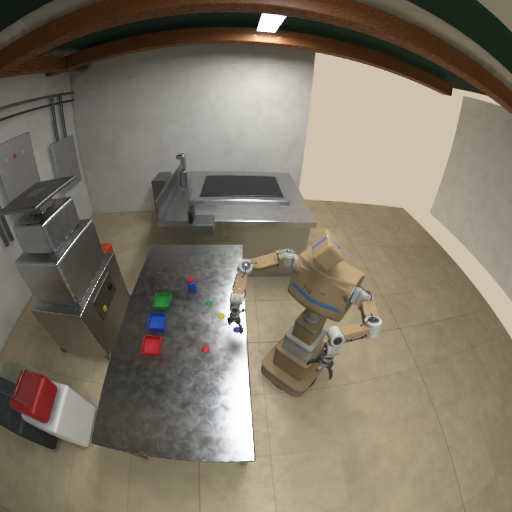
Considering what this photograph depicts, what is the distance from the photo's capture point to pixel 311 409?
1913mm

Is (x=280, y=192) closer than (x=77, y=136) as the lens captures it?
Yes

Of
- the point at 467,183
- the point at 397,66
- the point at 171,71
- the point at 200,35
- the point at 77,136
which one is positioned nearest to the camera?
the point at 200,35

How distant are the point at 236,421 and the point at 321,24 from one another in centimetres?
402.5

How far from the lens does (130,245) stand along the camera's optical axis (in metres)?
3.715

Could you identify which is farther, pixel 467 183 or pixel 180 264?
pixel 467 183

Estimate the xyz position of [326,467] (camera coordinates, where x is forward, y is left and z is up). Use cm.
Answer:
(145.5, -59.3, -178.0)

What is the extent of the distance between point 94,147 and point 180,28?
8.937 ft

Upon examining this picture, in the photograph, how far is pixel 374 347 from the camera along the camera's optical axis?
2.456m

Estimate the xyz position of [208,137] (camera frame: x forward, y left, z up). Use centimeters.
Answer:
(391.0, 83.6, 208.7)

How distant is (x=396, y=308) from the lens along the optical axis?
9.620ft

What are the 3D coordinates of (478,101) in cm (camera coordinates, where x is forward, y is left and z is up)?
(316.7, -520.3, 361.3)

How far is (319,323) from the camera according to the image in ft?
5.539

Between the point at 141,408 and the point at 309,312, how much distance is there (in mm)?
1258

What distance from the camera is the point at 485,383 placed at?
1.842 m

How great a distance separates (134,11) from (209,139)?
289.9cm

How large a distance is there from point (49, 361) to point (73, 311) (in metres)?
1.082

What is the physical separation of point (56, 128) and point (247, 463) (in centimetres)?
515.5

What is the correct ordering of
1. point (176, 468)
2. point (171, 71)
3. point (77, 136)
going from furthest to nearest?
point (77, 136)
point (171, 71)
point (176, 468)

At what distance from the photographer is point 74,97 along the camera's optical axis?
2.989 meters

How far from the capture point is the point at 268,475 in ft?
4.645

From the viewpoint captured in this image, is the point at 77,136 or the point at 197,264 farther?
the point at 77,136

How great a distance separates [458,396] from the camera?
1.807m
